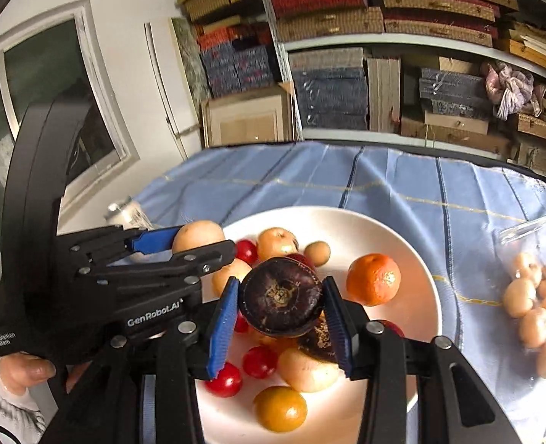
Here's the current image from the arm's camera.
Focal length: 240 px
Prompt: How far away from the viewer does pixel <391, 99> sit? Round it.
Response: 37 inches

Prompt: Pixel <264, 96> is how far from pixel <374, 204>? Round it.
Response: 43 inches

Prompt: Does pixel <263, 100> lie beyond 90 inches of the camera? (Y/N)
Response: N

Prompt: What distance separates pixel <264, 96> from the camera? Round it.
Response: 45 inches

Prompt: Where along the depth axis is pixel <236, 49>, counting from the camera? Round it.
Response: 46 inches

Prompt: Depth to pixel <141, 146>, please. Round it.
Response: 46 inches

